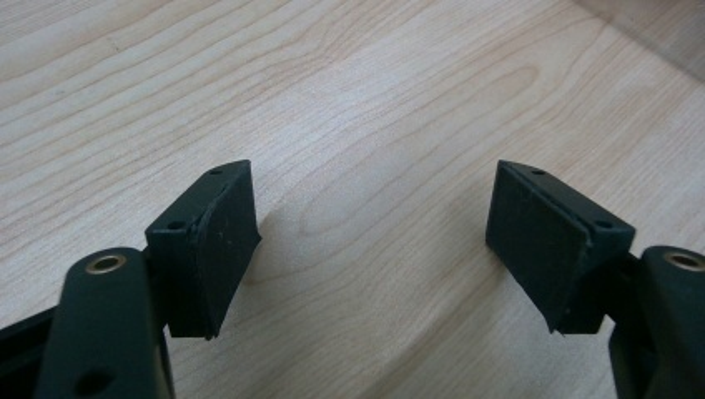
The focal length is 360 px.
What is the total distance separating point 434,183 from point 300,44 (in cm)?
7.4

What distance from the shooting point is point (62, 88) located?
4.92 inches

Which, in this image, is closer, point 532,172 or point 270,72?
point 532,172

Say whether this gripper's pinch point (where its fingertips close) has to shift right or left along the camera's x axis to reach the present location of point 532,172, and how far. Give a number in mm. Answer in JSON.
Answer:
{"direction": "right", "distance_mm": 37}

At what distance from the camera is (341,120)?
0.121 meters

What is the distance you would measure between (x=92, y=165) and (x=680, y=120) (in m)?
0.197

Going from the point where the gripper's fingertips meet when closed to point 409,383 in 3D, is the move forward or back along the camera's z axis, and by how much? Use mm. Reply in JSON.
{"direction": "back", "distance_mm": 19}

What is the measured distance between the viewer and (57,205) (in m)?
0.106

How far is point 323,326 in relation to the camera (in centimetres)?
9.4

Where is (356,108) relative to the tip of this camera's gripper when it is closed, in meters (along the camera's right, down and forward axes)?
(-0.003, -0.026, 0.016)

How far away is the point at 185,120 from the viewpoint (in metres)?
0.120

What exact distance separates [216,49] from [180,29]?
0.019m

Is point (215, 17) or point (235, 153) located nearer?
point (235, 153)

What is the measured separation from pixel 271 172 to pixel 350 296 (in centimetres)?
4.5

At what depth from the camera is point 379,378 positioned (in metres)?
0.089

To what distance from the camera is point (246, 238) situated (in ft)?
0.302

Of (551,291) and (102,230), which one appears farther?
(102,230)

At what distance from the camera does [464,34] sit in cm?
14.0

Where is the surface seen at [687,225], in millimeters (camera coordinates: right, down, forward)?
(101, 8, 108)

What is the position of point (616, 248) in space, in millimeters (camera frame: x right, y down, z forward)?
(45, 8, 61)

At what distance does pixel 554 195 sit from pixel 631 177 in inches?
2.58

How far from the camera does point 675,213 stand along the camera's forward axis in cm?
11.0

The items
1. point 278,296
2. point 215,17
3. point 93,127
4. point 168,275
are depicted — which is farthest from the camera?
point 215,17

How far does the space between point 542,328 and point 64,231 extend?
136 millimetres

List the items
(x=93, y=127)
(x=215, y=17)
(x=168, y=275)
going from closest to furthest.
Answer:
(x=168, y=275) < (x=93, y=127) < (x=215, y=17)

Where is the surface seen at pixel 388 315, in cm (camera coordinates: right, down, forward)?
(0.9, 3.0, 9.5)

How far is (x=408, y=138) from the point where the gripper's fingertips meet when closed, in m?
0.023
